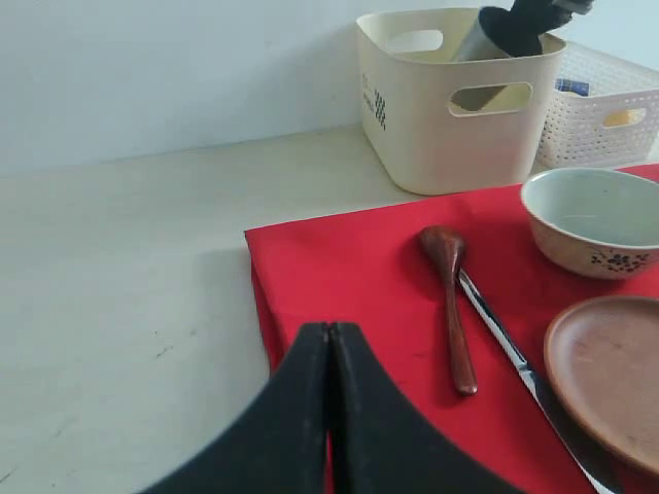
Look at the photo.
1. Is the gripper going to be short of the white bowl at column 593, row 216 even after moving 19 in in the direction it points? Write 1 for yes and 0 for no.
0
2. Along the tool's pointing axis, how far past the tip is the white basket at column 434, row 148? Answer in a sentence.
The white basket at column 434, row 148 lies ahead of the gripper tips, along the gripper axis, by 15.5 in.
3. Is the silver knife at column 589, row 455 at a distance of less than 4.6 in from the tips of the gripper fingers? Write 1 for yes and 0 for no.
0
4. Is the red cloth at column 357, row 268 positioned to the left or right of the gripper in this frame? Answer in a sentence.
The red cloth at column 357, row 268 is positioned to the gripper's right.
